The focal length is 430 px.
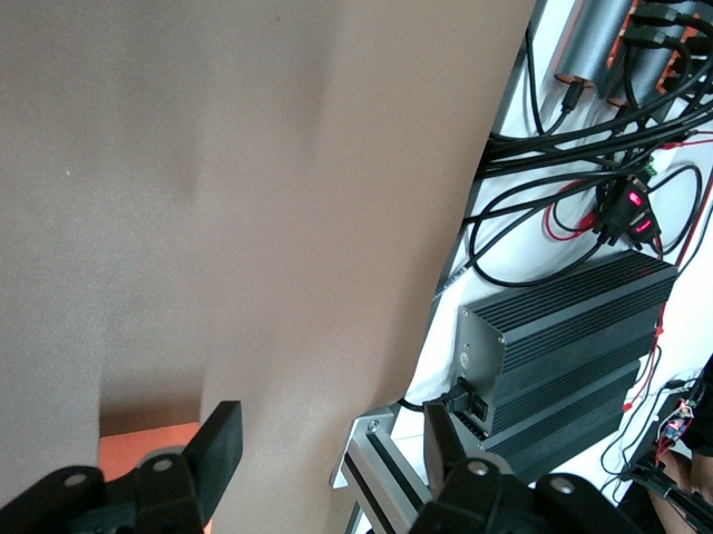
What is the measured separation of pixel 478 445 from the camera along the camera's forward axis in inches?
16.01

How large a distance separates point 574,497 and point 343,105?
0.743 feet

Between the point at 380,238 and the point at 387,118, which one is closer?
the point at 387,118

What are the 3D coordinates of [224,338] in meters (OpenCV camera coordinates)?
(-0.089, 0.044, 0.283)

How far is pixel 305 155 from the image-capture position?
0.258m

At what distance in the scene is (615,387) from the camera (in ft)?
1.653

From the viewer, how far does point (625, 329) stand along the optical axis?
0.453 metres

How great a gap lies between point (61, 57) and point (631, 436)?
0.923m

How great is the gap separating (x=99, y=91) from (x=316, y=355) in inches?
8.37

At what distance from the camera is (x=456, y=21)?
0.269 m

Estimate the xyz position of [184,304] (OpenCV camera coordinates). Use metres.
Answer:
(-0.106, 0.020, 0.260)

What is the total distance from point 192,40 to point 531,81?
24.6 centimetres

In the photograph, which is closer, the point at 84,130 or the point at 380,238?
the point at 84,130

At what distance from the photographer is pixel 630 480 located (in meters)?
0.846

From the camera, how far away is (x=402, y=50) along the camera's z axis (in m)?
0.260

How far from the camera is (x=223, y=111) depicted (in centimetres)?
22.7

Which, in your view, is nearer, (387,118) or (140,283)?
(140,283)
